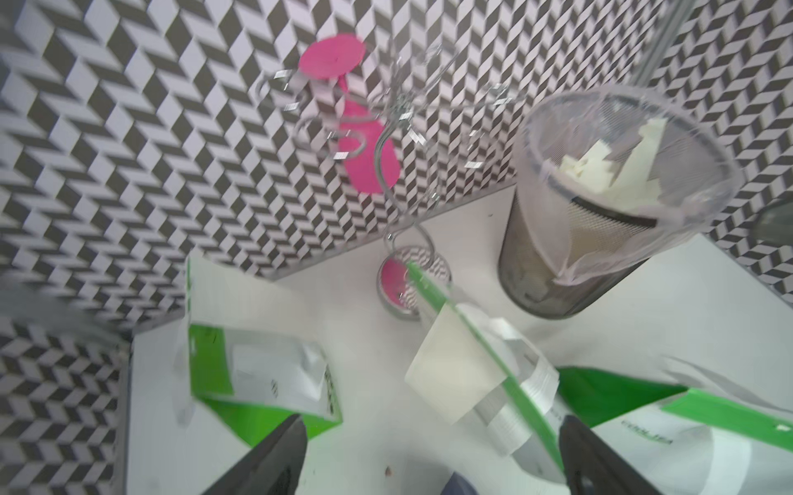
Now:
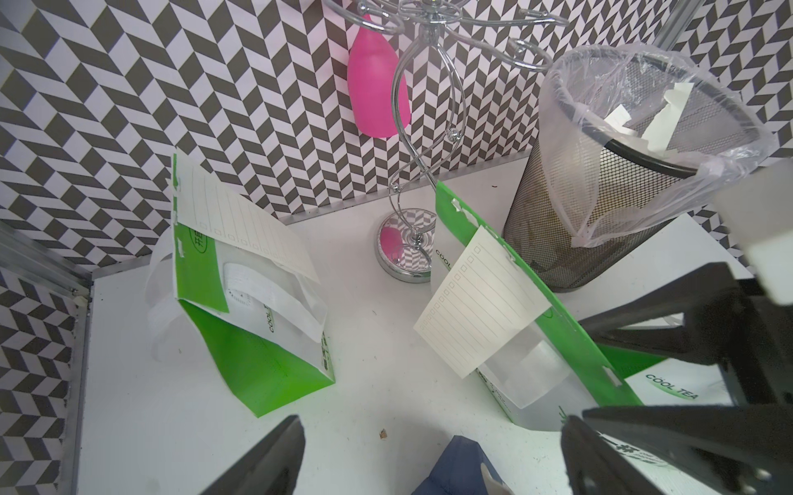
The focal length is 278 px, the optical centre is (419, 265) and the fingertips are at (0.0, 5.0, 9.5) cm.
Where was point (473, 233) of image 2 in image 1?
[440, 307]
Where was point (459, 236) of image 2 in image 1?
[432, 305]
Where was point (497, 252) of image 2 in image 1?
[461, 325]
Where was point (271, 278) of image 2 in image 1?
[274, 350]
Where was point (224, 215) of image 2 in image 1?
[231, 303]
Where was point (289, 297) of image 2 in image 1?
[291, 365]
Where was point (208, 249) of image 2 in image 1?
[217, 338]
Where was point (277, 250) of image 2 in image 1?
[280, 321]
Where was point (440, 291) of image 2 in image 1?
[421, 351]
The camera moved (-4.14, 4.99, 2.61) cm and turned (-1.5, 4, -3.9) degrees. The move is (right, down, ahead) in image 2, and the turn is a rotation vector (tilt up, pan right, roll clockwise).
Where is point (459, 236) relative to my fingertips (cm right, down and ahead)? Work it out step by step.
Match in image 1: (432, 305)
Lens distortion: small, but non-square pixels can throw off triangulation
Depth ≈ 23.4 cm
Right of the camera ≈ 3.3 cm
Down from the camera ≈ -2.3 cm
From the fingertips = (right, down, depth) - fingertips = (3.3, -2.3, 23.4) - (0.0, 5.0, 9.5) = (3.3, -7.3, 13.9) cm
Would closing now pinch that exact spot? no
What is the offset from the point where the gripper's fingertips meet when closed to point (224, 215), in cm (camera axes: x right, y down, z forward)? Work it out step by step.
Match in image 1: (231, 303)
Lens distortion: small, but non-square pixels can throw off triangulation
Depth ≈ 21.9 cm
Right of the camera ≈ -15.6 cm
Down from the camera ≈ -3.7 cm
From the fingertips = (right, down, depth) - fingertips = (-15.6, -3.7, 21.9) - (0.0, 5.0, 9.5) = (-15.6, -8.7, 12.4) cm
Would closing now pinch that exact spot? no
